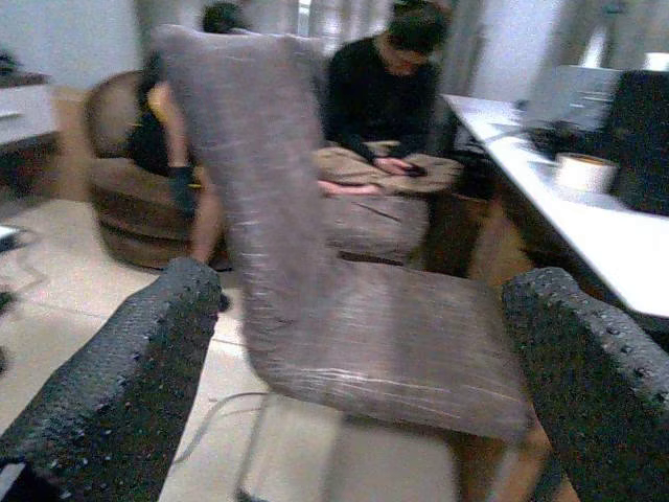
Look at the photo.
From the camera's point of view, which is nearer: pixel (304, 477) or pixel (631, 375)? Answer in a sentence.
Depth-wise, of pixel (304, 477) and pixel (631, 375), the nearer is pixel (631, 375).
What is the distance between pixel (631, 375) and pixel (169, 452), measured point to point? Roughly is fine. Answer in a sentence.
The 3D distance between pixel (631, 375) and pixel (169, 452) comes to 8 cm.
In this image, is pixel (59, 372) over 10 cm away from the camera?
no
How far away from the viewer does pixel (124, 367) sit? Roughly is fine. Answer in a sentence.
Along the camera's viewing axis, pixel (124, 367) is 6 cm out.
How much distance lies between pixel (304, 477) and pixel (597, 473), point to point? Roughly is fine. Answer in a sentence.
The distance from pixel (304, 477) to pixel (597, 473) is 99 cm.
